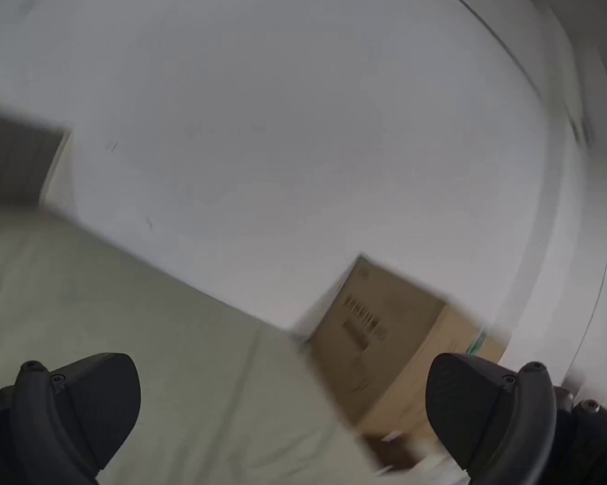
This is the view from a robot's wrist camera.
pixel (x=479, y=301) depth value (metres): 1.524
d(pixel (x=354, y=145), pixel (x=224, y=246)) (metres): 0.743
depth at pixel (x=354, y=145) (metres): 1.134
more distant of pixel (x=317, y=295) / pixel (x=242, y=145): pixel (x=317, y=295)
